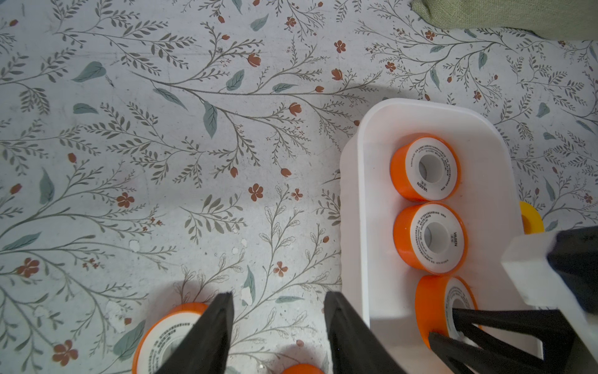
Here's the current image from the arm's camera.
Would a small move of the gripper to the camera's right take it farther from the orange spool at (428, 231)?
no
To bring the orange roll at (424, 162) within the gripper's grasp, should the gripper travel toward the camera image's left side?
no
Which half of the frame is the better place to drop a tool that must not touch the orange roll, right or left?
left
